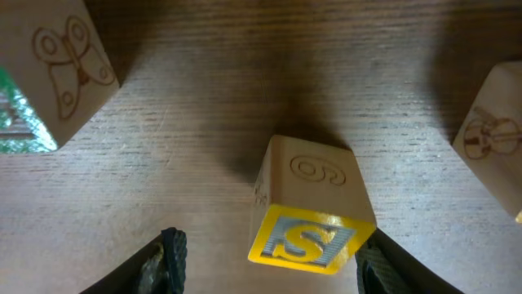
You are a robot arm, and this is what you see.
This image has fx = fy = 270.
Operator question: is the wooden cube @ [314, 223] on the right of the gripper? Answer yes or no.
yes
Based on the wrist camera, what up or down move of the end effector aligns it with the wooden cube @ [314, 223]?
up by 0.021 m
